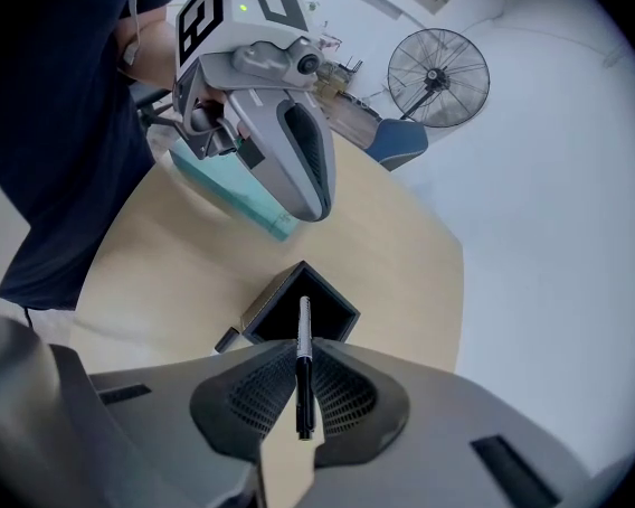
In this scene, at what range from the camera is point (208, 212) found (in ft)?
0.764

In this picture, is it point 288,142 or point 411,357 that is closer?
point 288,142

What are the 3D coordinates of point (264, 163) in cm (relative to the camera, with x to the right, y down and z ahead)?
(-3.4, -5.9, 9.9)

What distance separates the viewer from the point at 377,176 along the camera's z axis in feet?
1.472

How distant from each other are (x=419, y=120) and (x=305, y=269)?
1667 millimetres

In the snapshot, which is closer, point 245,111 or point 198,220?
point 245,111

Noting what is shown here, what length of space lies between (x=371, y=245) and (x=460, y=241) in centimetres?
62.9

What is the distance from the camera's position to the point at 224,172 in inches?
8.74

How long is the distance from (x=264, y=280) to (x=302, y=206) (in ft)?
0.557

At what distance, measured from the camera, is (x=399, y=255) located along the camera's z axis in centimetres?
41.0

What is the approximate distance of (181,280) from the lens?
0.647 ft

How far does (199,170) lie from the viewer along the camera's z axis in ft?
0.674

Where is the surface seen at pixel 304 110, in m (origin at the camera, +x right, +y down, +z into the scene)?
(-0.008, -0.116, 0.112)

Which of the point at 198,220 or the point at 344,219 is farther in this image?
the point at 344,219

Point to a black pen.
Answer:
(304, 378)

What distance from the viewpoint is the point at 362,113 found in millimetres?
1961

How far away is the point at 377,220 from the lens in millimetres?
399

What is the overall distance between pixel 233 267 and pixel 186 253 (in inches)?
2.95
